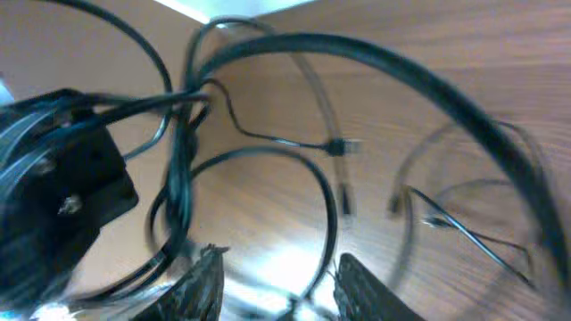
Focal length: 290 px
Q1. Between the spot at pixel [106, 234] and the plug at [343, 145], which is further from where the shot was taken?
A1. spot at pixel [106, 234]

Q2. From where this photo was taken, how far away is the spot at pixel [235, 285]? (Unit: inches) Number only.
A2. 25.9

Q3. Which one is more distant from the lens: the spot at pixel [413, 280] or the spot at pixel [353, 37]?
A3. spot at pixel [353, 37]

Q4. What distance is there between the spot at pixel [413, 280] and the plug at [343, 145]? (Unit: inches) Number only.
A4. 8.7

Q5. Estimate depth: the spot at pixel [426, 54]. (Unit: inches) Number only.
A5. 15.7

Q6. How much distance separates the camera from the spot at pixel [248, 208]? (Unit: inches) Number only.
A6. 26.0

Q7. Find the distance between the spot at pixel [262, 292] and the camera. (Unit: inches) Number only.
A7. 23.0

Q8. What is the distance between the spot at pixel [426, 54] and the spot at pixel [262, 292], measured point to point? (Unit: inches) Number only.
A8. 20.3

